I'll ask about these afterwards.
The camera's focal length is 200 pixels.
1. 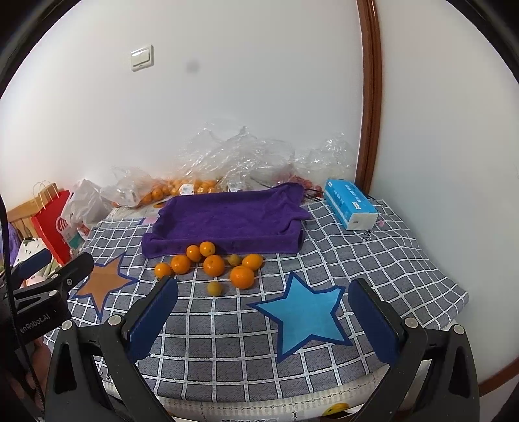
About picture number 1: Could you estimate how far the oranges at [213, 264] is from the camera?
355 millimeters
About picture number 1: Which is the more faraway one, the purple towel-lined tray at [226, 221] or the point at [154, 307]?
the purple towel-lined tray at [226, 221]
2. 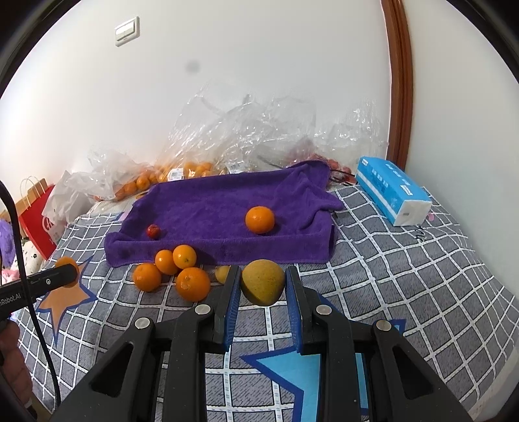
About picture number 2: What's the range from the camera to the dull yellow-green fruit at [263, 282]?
103 millimeters
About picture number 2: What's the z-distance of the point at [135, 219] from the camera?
313 millimeters
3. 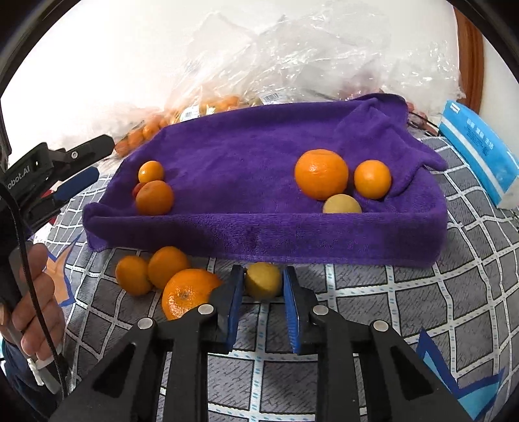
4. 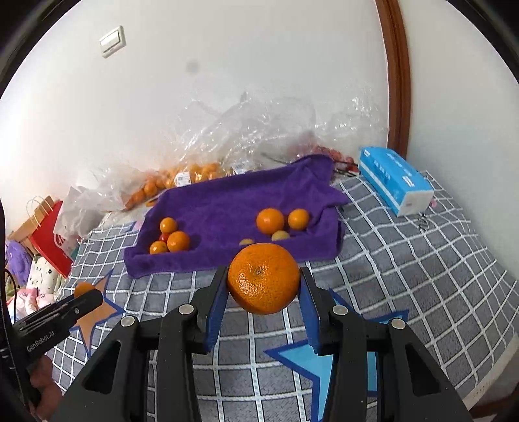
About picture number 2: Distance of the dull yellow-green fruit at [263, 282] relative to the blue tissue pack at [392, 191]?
282 millimeters
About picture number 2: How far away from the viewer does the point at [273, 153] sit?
415 millimeters
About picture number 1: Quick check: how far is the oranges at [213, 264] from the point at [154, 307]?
283 millimeters
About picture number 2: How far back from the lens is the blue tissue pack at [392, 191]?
273 millimeters
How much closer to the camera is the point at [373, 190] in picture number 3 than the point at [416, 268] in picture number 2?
74 millimeters
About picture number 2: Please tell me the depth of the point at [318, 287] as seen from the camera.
217 millimeters
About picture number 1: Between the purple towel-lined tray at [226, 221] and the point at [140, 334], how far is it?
445 millimeters
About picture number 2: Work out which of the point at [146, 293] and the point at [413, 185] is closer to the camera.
the point at [146, 293]
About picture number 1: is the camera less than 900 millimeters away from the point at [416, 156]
yes
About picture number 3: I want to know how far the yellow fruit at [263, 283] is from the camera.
105 millimeters
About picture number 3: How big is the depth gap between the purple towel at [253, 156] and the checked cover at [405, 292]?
122 millimeters
